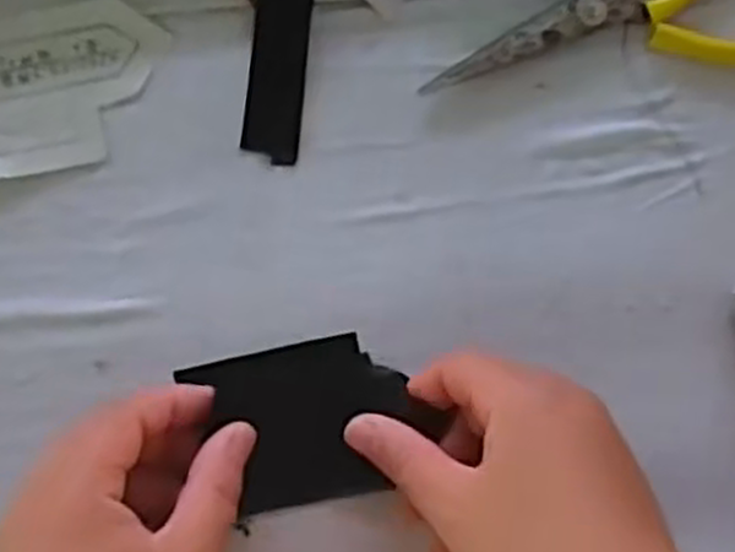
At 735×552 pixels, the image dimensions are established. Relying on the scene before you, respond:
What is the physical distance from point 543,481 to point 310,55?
177mm

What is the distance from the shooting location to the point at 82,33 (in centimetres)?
36.5

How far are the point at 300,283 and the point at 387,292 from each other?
0.034 m

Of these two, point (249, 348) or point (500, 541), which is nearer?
point (500, 541)

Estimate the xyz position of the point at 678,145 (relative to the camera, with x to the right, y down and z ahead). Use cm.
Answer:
(12.3, -5.2, 38.7)

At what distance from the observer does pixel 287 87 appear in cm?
36.8

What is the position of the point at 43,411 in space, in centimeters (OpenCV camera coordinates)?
(-12.1, 5.0, 36.4)

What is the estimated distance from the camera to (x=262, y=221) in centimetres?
37.3

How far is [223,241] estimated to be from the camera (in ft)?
1.221

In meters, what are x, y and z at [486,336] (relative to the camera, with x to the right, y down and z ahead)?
(0.046, 0.024, 0.379)

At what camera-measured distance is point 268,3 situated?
362 mm

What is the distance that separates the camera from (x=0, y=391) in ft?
1.191

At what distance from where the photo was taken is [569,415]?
31.1 centimetres

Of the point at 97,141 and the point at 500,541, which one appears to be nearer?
the point at 500,541

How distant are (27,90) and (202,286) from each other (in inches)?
3.81

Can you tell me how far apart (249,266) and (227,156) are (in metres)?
0.042

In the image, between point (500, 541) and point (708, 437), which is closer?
point (500, 541)

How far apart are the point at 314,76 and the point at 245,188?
49mm

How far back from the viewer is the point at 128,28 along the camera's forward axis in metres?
0.366

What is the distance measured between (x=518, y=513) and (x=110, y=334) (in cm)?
16.7

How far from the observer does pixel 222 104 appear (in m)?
0.368
